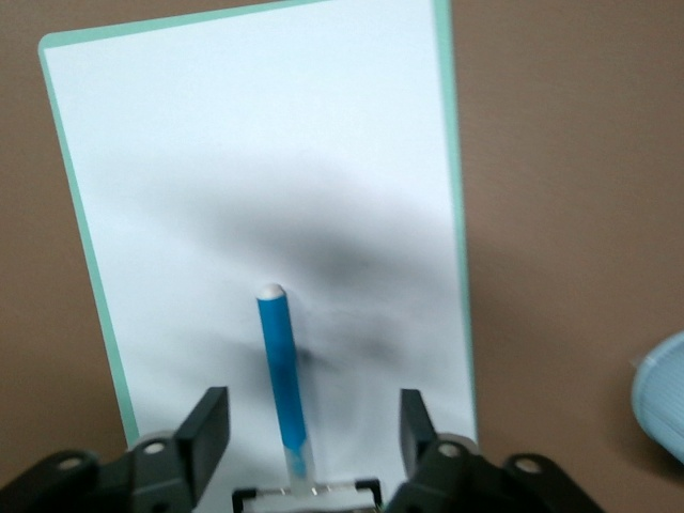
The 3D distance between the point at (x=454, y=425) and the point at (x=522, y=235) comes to 0.123 m.
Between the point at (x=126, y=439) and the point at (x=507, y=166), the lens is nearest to the point at (x=507, y=166).
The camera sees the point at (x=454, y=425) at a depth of 0.255 m.
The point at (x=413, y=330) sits 0.245 m from the camera.
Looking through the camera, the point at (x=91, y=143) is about 0.233 m away.
